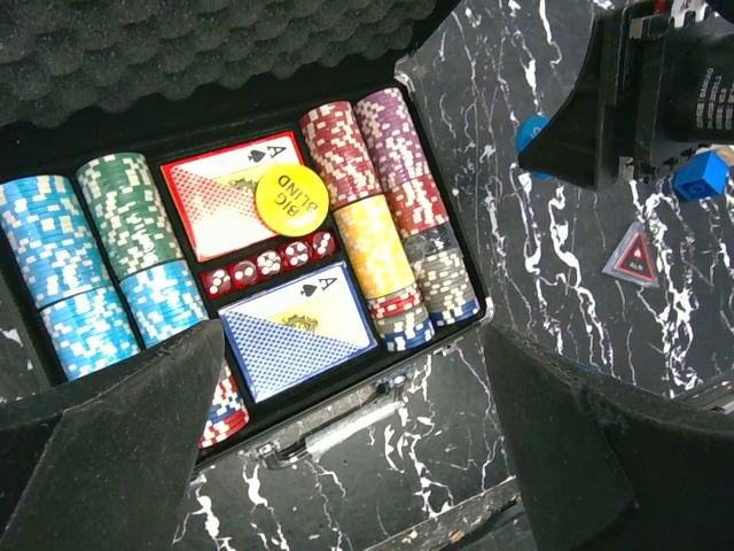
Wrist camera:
What width must the gripper clear to close on the yellow button? Tell me briefly.
2.0 inches or so.

Find the distance between the yellow button and the camera. Tell me briefly.
Looks like 12.0 inches.

